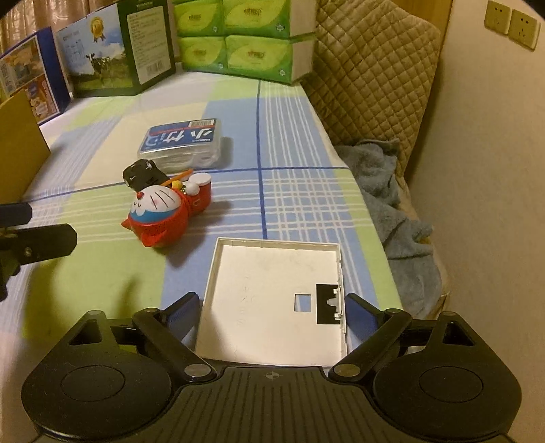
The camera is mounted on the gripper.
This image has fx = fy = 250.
Query: Is point (221, 270) at a shallower depth than point (109, 111)? Answer in JSON.
Result: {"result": true}
Query: I want to know how far point (443, 317) is from the camera. Use inches. Answer in JSON.
Result: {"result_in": 2.9}
Query: What's the distance between point (221, 270) and point (109, 111) in inches? Answer in JSON.
Result: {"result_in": 16.0}
Query: Compare the depth of point (188, 202) and point (147, 210); which is closer to the camera? Answer in JSON.
Result: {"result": "point (147, 210)"}
